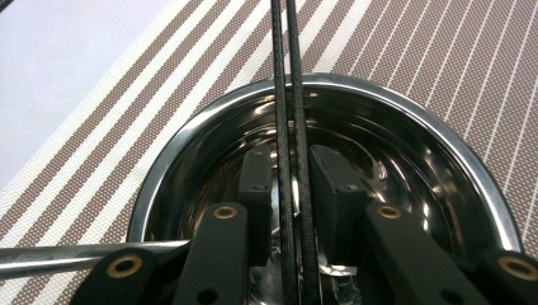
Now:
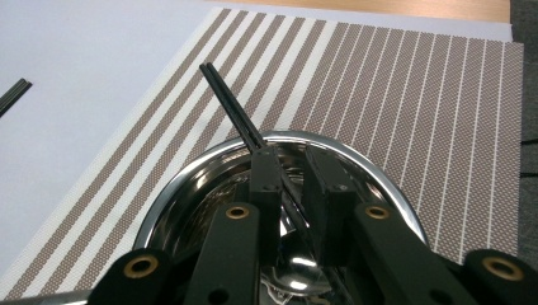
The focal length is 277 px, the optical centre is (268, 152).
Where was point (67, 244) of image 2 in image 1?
[59, 183]
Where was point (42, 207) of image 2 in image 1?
[31, 138]
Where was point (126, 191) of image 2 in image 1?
[128, 130]
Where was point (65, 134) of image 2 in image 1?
[59, 55]
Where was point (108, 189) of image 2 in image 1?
[108, 126]
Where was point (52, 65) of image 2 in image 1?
out of view
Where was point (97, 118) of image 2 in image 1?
[97, 41]
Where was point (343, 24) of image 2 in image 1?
out of view
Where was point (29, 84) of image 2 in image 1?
out of view
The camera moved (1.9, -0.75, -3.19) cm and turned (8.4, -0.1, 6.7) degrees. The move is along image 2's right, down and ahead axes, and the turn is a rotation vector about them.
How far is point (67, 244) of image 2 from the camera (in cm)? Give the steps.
Same point in image 1: (59, 183)
Lens distortion: small
With the camera's turn undone = (59, 183) rotated by (-8.4, 0.1, -6.7) degrees = (60, 250)
Parallax in x = 60 − 67 = -7 px, too small to triangulate
Estimated depth ≈ 20.1 cm
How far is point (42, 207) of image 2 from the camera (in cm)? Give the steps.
Same point in image 1: (31, 138)
Lens distortion: small
With the camera's turn undone = (31, 138) rotated by (-8.4, 0.1, -6.7) degrees = (32, 207)
Parallax in x = 32 − 42 = -10 px
Pixels from centre = 32 − 268 = -236 px
Depth = (focal length × move right − pixels from centre × move ahead) / parallax = (277 × 1.9 − (-236) × (-3.19)) / (-10) = (526.3 − 752.84) / (-10) = -226.54 / (-10) = 22.7 cm
